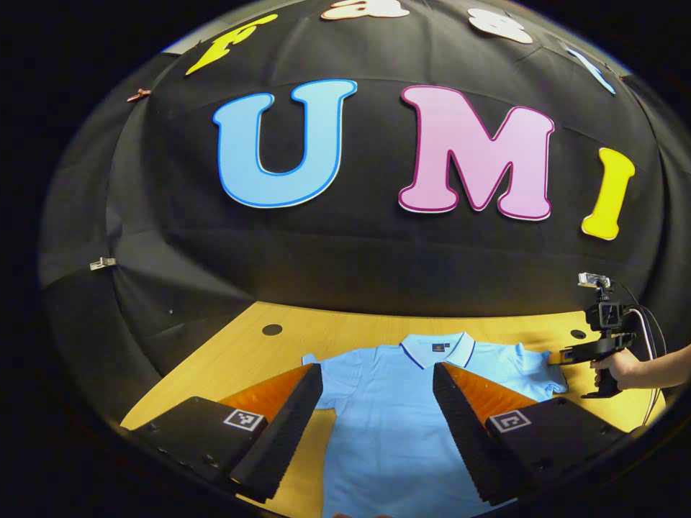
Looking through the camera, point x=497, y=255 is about four hundred twenty-two millimetres away.
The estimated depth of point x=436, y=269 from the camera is four hundred seventy-one millimetres.
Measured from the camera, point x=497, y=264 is four hundred thirty-one millimetres away.
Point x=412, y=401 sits three hundred six millimetres from the camera.
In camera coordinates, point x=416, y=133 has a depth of three hundred fifty-six millimetres.
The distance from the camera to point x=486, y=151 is three hundred thirty-six millimetres.
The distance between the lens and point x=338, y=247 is four hundred ninety millimetres.
